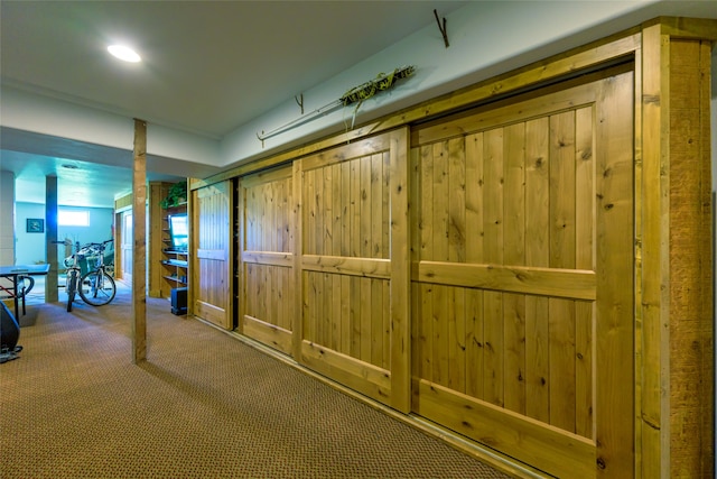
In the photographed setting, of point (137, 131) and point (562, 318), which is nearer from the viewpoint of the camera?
point (562, 318)

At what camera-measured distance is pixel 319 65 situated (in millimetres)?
2137

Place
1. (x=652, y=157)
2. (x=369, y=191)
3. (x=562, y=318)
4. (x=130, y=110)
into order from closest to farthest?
(x=652, y=157) < (x=562, y=318) < (x=369, y=191) < (x=130, y=110)

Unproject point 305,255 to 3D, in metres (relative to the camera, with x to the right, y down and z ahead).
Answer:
(-0.51, 0.15, 2.79)

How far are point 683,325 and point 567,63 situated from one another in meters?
1.26

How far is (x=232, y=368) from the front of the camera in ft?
9.18

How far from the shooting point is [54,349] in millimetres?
3215

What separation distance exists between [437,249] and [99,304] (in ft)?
20.9

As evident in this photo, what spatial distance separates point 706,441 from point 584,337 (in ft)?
1.83

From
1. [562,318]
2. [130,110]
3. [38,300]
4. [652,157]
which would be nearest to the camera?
[652,157]

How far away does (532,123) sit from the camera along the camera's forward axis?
1.55 m

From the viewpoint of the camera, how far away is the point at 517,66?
151 cm

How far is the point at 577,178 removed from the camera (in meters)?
1.43

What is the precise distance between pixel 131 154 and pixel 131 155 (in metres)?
0.05

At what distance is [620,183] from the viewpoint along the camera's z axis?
1.30 meters

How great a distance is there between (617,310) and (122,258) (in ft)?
37.1

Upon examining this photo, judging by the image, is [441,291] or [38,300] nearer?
[441,291]

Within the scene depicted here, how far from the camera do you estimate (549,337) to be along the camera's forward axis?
151 cm

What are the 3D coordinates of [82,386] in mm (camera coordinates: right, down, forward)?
(-2288, 1216, 2414)

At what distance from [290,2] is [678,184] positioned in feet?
6.52

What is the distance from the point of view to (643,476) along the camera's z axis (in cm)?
122

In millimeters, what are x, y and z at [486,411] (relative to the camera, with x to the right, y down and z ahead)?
(754, 1008, 1713)

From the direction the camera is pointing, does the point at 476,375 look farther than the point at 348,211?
No
